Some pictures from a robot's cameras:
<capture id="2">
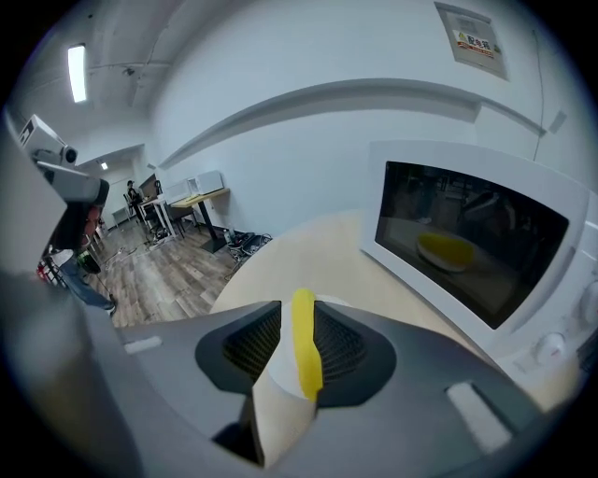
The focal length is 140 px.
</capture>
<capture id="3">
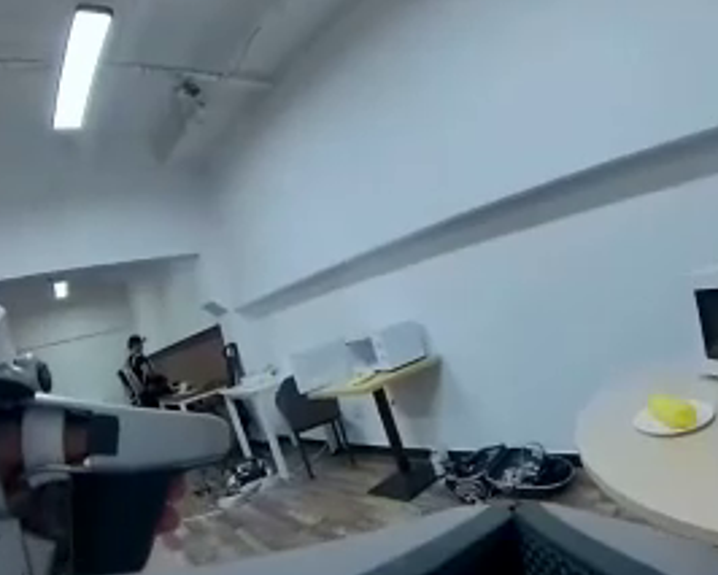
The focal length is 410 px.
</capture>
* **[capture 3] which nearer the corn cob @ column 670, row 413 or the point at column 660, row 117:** The corn cob @ column 670, row 413.
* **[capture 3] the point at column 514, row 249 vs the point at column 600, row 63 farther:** The point at column 514, row 249.
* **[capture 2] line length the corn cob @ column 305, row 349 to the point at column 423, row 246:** 227 millimeters.
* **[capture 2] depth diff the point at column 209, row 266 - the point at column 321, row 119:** 580 millimeters.
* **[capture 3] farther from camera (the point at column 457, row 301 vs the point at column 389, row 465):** The point at column 389, row 465.
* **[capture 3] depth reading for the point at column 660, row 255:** 1378 millimeters.
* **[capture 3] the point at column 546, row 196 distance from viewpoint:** 1782 millimeters.
